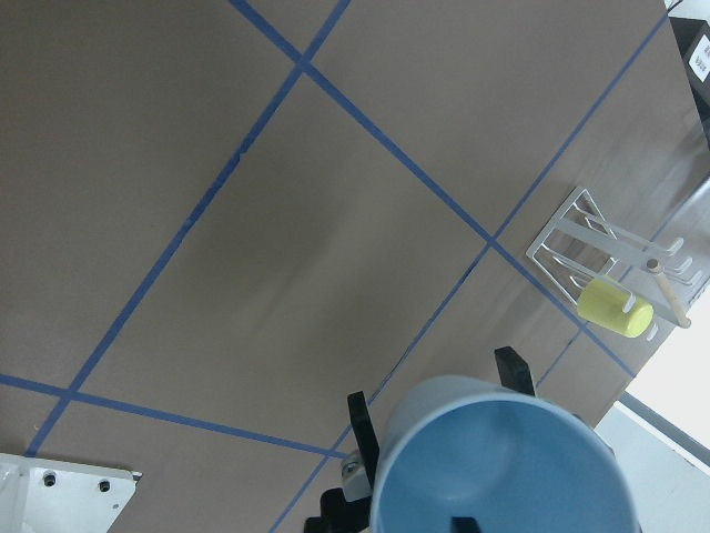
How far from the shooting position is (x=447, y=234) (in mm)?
690

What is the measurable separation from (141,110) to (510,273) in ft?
1.905

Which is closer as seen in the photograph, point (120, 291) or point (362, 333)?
point (120, 291)

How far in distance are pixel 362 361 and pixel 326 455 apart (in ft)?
0.556

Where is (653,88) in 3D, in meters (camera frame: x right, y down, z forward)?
(0.451, -0.274, 0.776)

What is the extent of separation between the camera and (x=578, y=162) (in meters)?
0.764

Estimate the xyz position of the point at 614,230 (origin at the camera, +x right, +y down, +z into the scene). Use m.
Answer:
(0.442, -0.067, 0.882)

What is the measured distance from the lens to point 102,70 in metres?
0.400

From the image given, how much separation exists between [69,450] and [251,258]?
0.276m

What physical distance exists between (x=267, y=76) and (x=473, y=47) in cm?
24.4

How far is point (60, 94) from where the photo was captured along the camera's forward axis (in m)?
0.393

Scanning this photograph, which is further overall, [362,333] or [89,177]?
[362,333]

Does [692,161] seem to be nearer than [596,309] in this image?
No

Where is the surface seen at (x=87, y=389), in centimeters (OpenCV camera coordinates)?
(-26.9, 12.0, 51.7)

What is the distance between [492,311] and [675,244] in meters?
0.270

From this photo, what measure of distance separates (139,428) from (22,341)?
0.547ft

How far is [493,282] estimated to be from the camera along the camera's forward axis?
0.793 m

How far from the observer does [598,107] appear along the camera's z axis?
731mm

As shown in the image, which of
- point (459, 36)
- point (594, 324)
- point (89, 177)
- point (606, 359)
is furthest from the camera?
point (606, 359)

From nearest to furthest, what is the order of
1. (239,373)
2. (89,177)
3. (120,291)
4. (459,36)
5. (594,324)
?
1. (89,177)
2. (120,291)
3. (459,36)
4. (239,373)
5. (594,324)

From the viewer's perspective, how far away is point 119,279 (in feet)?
1.585

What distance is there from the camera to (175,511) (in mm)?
661

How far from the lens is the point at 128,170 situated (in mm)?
444
